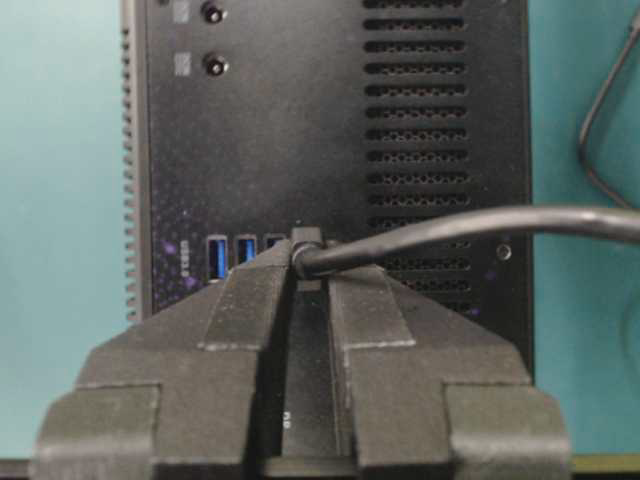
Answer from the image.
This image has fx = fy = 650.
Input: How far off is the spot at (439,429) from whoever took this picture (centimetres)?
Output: 8.0
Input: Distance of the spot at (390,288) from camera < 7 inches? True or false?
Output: true
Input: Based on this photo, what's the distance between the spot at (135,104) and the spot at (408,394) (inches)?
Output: 4.9
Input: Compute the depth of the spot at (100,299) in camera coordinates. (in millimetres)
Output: 335
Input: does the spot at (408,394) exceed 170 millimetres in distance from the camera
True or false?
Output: false
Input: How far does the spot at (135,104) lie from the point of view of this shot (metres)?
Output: 0.176
